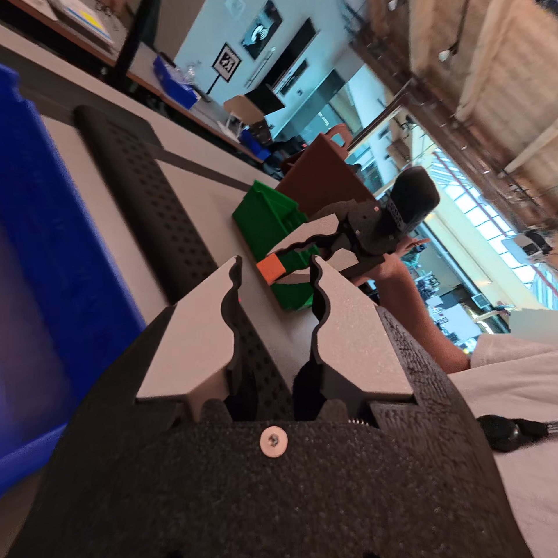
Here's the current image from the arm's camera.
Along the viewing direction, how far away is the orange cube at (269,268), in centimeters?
27.0 centimeters
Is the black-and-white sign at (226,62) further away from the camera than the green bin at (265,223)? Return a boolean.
true
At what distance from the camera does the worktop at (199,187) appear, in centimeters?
53.1 centimeters
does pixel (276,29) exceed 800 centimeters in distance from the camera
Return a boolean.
false
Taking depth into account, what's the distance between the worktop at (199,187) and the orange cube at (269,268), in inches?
14.5 inches
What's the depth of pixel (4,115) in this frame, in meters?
0.200 meters
